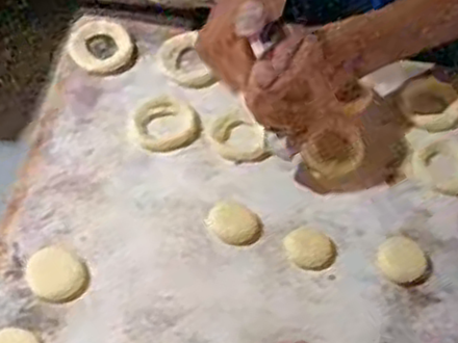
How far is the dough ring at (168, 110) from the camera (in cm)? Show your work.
Edge pixels: (130, 124), (201, 124)
Actual size ≈ 6.8 cm
Size in the image = 201 - 130 = 71 px
Focal length ≈ 740 px
Distance = focal length * actual size / size in the image = 740 * 6.8 / 71 = 70.9 cm
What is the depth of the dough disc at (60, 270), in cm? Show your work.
Edge pixels: (23, 275), (90, 275)
Actual size ≈ 5.6 cm
Size in the image = 90 - 23 = 67 px
Distance = focal length * actual size / size in the image = 740 * 5.6 / 67 = 61.9 cm
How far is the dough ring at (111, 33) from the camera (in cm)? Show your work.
Edge pixels: (64, 50), (136, 50)
Actual size ≈ 7.2 cm
Size in the image = 136 - 64 = 72 px
Distance = focal length * actual size / size in the image = 740 * 7.2 / 72 = 74.0 cm
